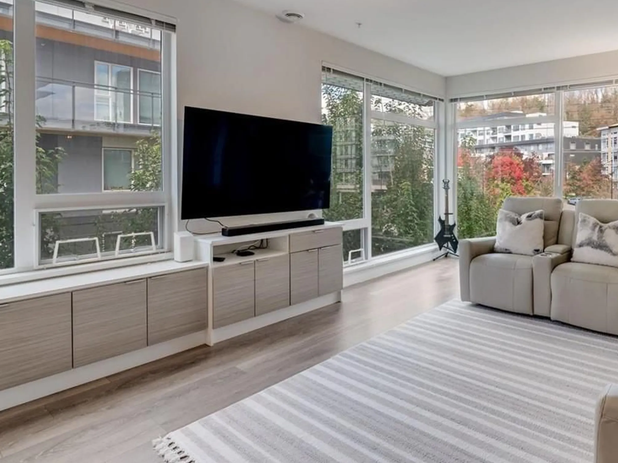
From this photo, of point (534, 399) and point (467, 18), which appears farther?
point (467, 18)

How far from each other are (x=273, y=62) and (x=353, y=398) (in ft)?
9.56

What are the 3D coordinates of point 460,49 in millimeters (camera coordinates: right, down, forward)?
(1734, -2083, 4368)

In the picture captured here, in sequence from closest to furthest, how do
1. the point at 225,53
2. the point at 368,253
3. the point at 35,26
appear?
1. the point at 35,26
2. the point at 225,53
3. the point at 368,253

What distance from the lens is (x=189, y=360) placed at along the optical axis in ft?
10.1

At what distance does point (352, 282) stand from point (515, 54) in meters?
3.29

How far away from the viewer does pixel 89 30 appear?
3.12m

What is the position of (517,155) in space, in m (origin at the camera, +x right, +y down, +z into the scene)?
(2.82, -1.02, 5.11)

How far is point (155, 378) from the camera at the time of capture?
114 inches

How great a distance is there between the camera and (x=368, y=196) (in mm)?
4908

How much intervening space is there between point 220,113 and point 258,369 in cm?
184

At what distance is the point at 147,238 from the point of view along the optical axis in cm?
350

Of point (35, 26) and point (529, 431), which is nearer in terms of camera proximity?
point (529, 431)

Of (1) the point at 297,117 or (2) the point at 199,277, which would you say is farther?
(1) the point at 297,117

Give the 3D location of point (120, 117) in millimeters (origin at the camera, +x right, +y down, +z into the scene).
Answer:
(-1211, -814, 3280)

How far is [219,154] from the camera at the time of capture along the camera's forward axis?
3421 mm

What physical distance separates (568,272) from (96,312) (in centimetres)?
311

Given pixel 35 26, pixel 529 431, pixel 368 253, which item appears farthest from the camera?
pixel 368 253

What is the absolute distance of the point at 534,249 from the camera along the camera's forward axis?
3344mm

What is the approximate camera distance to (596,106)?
168 inches

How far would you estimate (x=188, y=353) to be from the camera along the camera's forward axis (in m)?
3.22

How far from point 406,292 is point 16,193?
3.06 m

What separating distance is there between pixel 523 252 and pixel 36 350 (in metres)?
3.29
